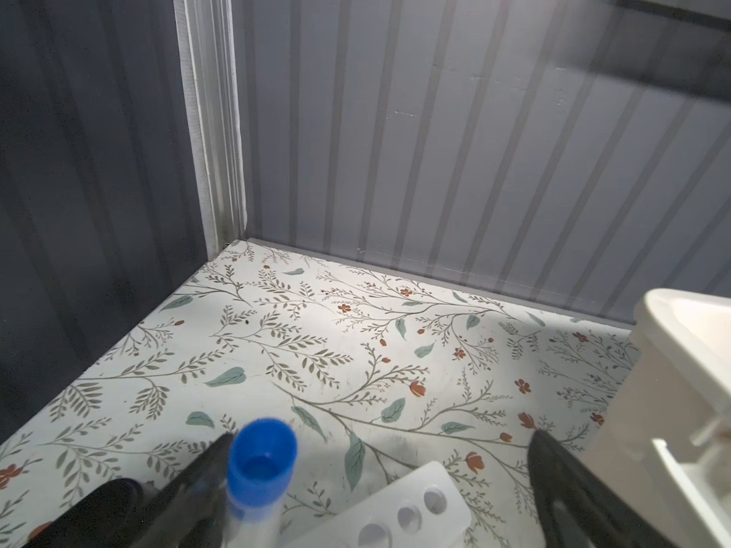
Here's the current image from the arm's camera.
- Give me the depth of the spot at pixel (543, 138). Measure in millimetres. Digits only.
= 366
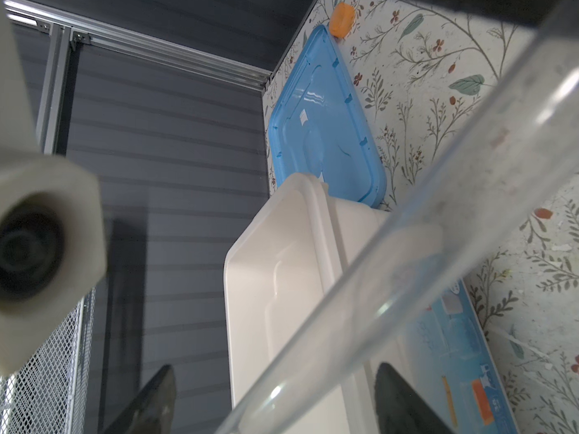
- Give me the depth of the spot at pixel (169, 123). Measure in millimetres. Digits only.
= 641
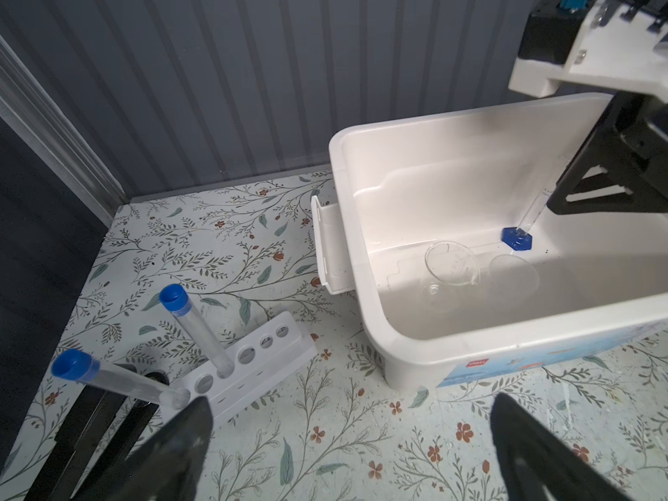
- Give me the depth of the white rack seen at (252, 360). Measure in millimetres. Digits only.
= 287
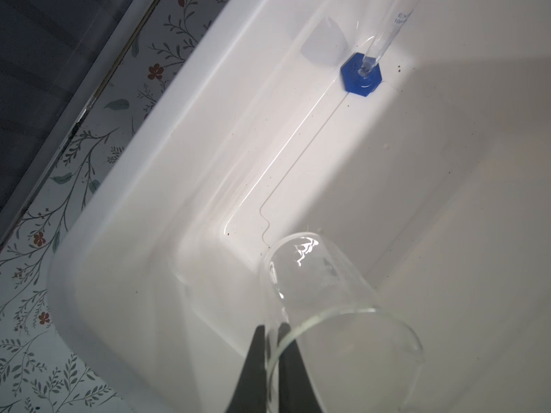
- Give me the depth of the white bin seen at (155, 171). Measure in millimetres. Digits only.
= 104
